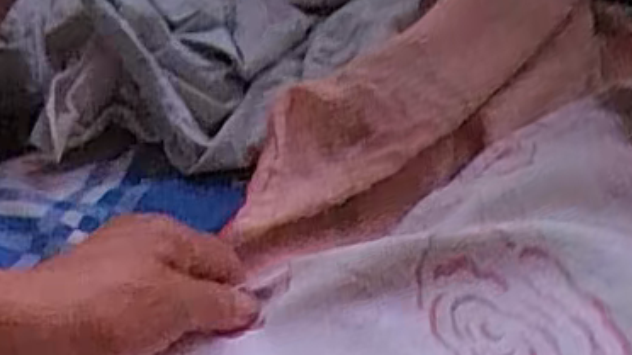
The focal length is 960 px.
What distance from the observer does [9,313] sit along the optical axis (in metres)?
0.363

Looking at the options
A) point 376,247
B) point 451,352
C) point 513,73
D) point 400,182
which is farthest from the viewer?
point 513,73

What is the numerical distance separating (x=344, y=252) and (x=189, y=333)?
0.290 feet

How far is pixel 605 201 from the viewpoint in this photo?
19.98 inches

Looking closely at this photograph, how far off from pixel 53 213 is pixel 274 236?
0.116 metres

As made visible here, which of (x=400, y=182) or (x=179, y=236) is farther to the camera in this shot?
(x=400, y=182)

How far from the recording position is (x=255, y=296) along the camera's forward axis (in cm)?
46.0

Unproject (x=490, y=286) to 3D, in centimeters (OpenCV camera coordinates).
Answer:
(7.7, 4.8, 43.3)

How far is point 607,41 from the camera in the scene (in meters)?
0.642

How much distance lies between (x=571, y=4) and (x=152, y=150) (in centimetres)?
29.6

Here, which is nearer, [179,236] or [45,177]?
[179,236]

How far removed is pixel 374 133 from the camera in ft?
1.682

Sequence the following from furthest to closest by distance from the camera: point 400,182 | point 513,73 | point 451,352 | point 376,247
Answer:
point 513,73 > point 400,182 > point 376,247 > point 451,352

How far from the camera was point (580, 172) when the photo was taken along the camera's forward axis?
1.689 ft

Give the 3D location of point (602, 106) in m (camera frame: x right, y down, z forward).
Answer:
(0.162, -0.041, 0.553)

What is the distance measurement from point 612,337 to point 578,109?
7.04 inches

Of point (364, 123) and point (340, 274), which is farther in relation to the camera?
point (364, 123)

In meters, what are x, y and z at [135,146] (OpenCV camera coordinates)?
(-0.099, -0.017, 0.522)

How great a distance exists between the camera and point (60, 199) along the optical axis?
1.642 feet

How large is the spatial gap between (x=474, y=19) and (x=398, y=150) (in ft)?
0.293

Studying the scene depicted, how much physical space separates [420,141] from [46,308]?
0.758 ft

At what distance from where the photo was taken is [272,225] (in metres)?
0.491

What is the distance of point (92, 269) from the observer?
0.398 metres
